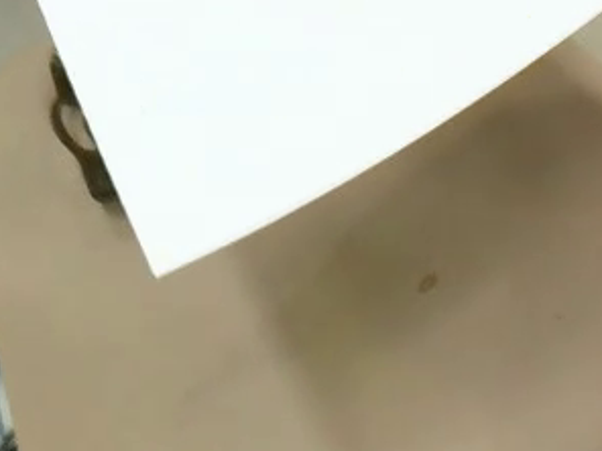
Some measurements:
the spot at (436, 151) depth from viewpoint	24 in
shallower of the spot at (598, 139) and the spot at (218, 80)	The spot at (218, 80)
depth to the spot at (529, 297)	20 in
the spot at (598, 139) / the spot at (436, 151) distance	5 in
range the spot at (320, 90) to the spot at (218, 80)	2 in
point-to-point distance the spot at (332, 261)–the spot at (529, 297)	6 in
